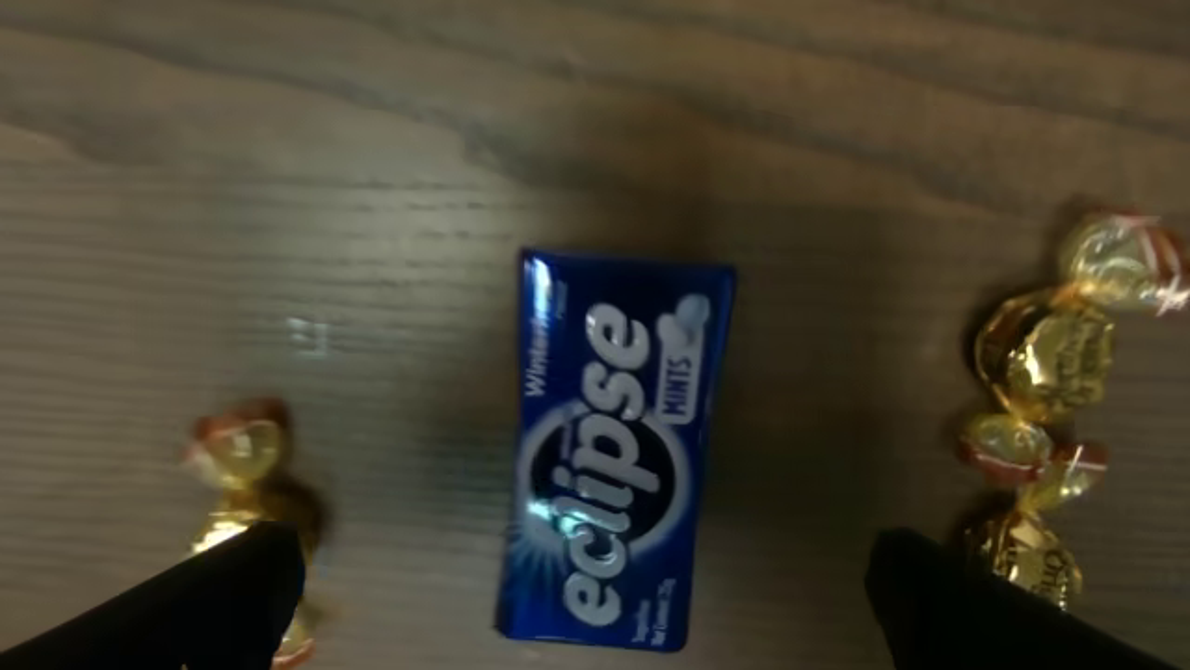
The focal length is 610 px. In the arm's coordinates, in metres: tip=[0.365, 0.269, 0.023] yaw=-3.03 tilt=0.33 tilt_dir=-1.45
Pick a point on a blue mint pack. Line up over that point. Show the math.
Blue mint pack: pixel (614, 473)
Spot straight below the gripper: (594, 505)
Offset right in the picture ≈ 0.003 m
Offset up in the picture ≈ 0.006 m
Picture right, in the arm's axes = (cos(yaw), sin(yaw)) = (cos(-3.03), sin(-3.03)) = (-0.994, -0.111)
Picture up, in the arm's axes = (-sin(yaw), cos(yaw)) = (0.111, -0.994)
Move = offset right × picture right + offset up × picture up = 0.003 × (-0.994, -0.111) + 0.006 × (0.111, -0.994) = (-0.002, -0.006) m
New position = tip + move = (0.365, 0.269) + (-0.002, -0.006) = (0.363, 0.263) m
Distance to move = √((-0.002)² + (-0.006)²) = 0.006 m
Lined up before the move (within 0.02 m)? 0.006 < 0.02, so yes
